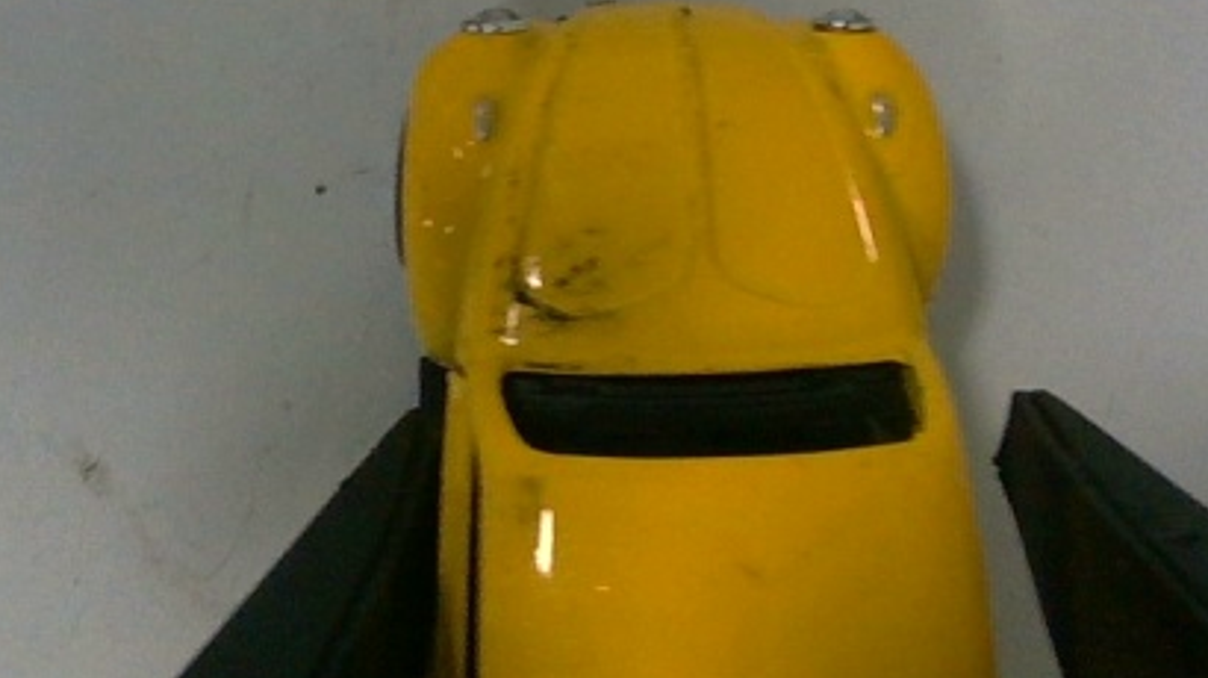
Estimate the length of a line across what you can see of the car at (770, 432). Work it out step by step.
Real size ≈ 3.9 cm
Endpoints: (442, 450), (960, 423)
Size in pixels = sqrt((960 - 442)^2 + (450 - 423)^2) = 519 px
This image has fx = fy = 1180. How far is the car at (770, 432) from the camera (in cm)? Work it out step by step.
Depth = focal length * real size / size in pixels = 1180 * 3.9 / 519 = 8.9 cm
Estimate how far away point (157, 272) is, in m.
0.111
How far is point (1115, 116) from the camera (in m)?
0.131
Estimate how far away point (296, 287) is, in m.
0.112
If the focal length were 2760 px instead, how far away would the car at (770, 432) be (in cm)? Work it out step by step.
Depth = focal length * real size / size in pixels = 2760 * 3.9 / 519 = 20.7 cm
